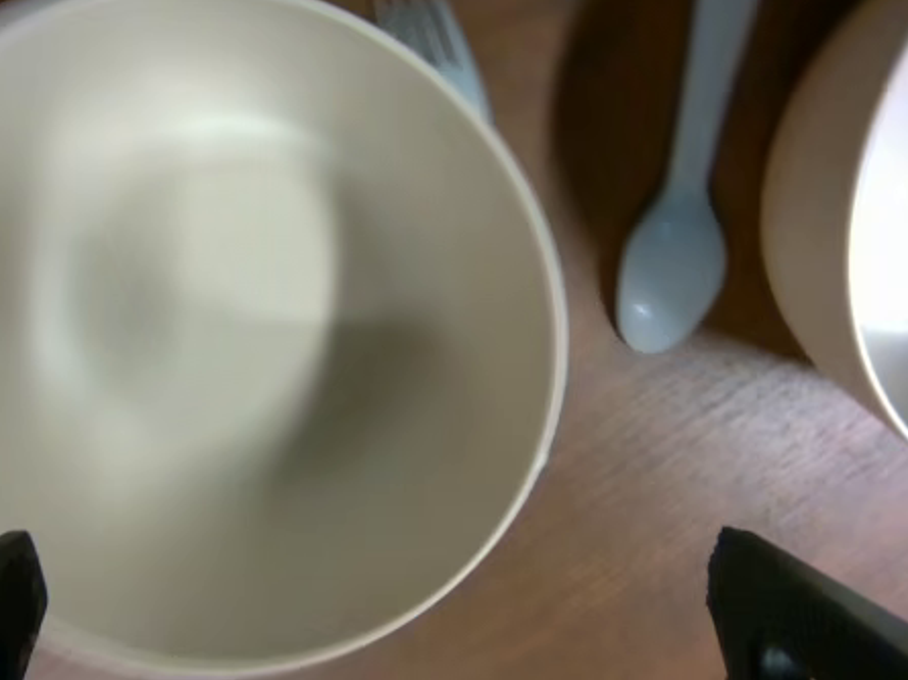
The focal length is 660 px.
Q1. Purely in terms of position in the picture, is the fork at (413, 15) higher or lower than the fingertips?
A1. higher

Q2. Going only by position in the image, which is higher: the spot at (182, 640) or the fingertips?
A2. the fingertips

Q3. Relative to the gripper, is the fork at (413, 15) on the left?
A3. no

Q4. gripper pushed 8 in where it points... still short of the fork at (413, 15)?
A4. no

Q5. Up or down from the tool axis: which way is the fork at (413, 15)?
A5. up

